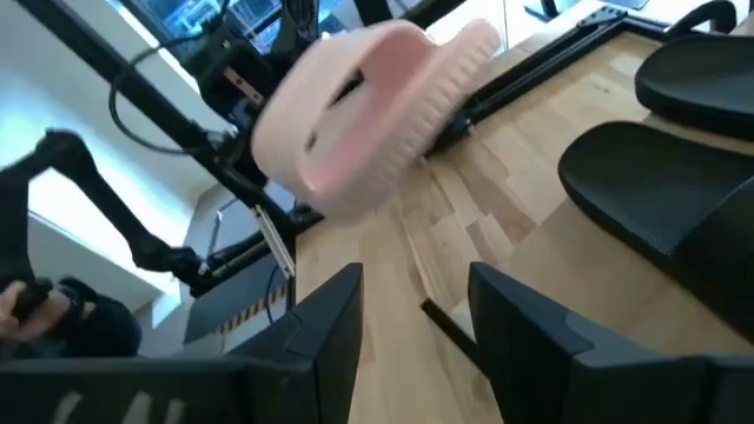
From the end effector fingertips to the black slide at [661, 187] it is 23.4 cm.
